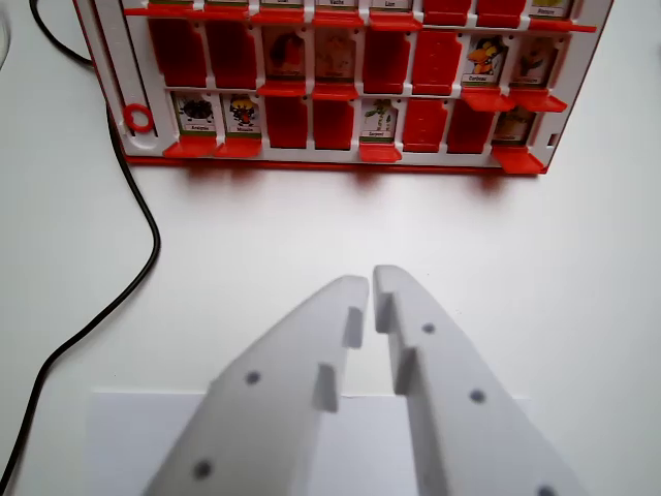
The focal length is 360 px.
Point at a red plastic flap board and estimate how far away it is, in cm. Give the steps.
Pixel: (439, 49)
Edges: (414, 60), (458, 66)
Size in pixels = √((458 - 414)² + (66 - 60)²) = 44 px
True size ≈ 2.9 cm
Depth = focal length × true size / size in pixels = 360 × 2.9 / 44 = 23.7 cm
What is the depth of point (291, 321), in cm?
7.8
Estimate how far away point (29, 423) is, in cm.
23.1
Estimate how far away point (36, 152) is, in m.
0.27
